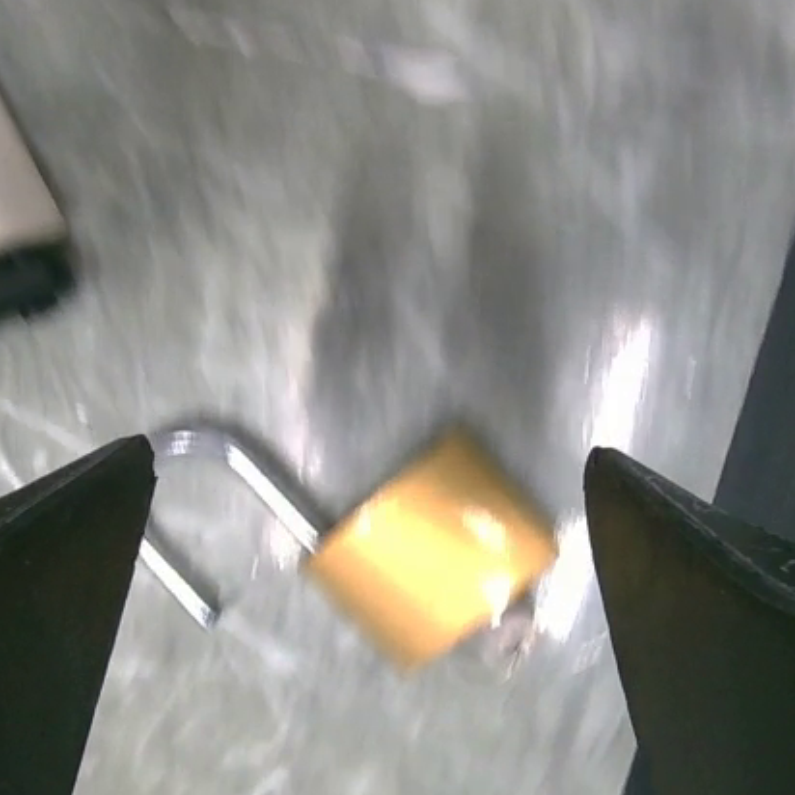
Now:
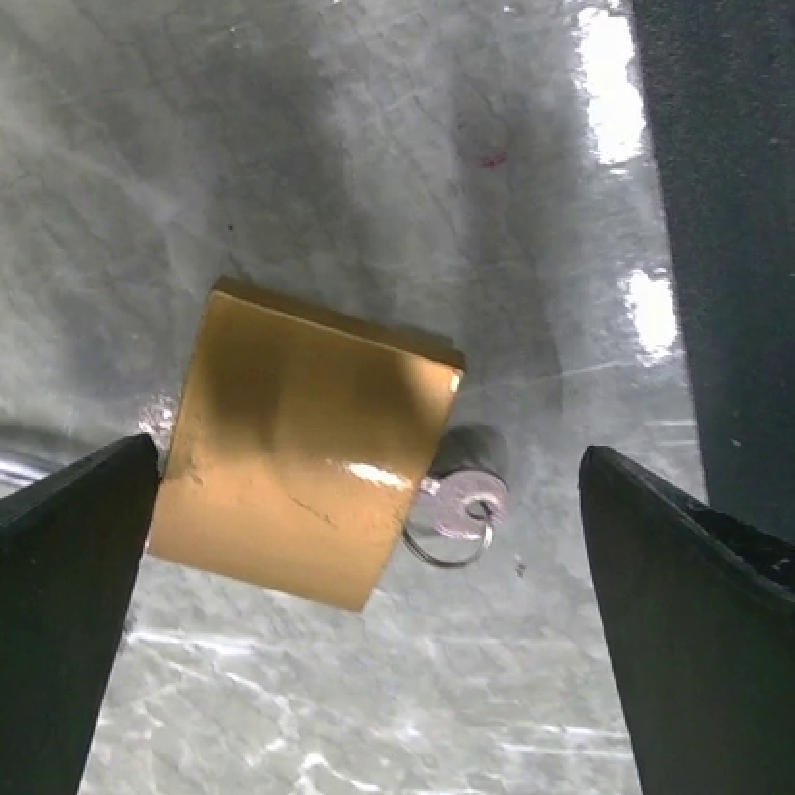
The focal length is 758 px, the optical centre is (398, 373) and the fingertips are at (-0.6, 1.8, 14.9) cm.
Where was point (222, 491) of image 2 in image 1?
[371, 551]
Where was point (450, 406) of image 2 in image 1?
[532, 577]
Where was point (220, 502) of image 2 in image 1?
[365, 557]
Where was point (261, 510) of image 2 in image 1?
[389, 575]
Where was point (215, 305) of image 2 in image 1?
[447, 447]
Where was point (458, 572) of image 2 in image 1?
[468, 688]
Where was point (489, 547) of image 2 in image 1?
[497, 680]
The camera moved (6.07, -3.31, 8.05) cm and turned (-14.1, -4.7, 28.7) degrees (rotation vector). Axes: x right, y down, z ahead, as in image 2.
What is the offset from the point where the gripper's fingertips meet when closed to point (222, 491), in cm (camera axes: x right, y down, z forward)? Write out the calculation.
Same point in image 1: (371, 551)
Lens distortion: small
With the camera's turn undone = (371, 551) rotated by (14.1, 4.7, -28.7) degrees = (472, 345)
Parallax in x = 472 − 222 = 250 px
Pixels from centre = 472 − 398 = 74 px
Depth = (focal length × move right − pixels from centre × move ahead) / parallax = (758 × 6.07 − 74 × 8.05) / 250 = (4601.06 − 595.7) / 250 = 4005.36 / 250 = 16.0 cm
Right of the camera = (x − centre x) × depth / focal length = (222 − 398) × 16.0 / 758 = -3.7 cm
Down from the camera = (y − centre y) × depth / focal length = (491 − 373) × 16.0 / 758 = 2.5 cm
From the fingertips = (right, down, depth) − fingertips = (-3.7, 2.5, 16.0) − (-0.6, 1.8, 14.9) = (-3.1, 0.7, 1.1) cm
If I closed now, would that point be between the fingertips? maybe
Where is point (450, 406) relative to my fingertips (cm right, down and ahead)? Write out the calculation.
Same point in image 1: (532, 577)
Lens distortion: small
With the camera's turn undone = (532, 577) rotated by (14.1, 4.7, -28.7) degrees = (627, 292)
Parallax in x = 627 − 450 = 177 px
Pixels from centre = 627 − 398 = 229 px
Depth = (focal length × move right − pixels from centre × move ahead) / parallax = (758 × 6.07 − 229 × 8.05) / 177 = (4601.06 − 1843.45) / 177 = 2757.61 / 177 = 15.6 cm
Right of the camera = (x − centre x) × depth / focal length = (450 − 398) × 15.6 / 758 = 1.1 cm
Down from the camera = (y − centre y) × depth / focal length = (406 − 373) × 15.6 / 758 = 0.7 cm
From the fingertips = (right, down, depth) − fingertips = (1.1, 0.7, 15.6) − (-0.6, 1.8, 14.9) = (1.7, -1.1, 0.7) cm
If I closed now, would that point be between the fingertips? maybe
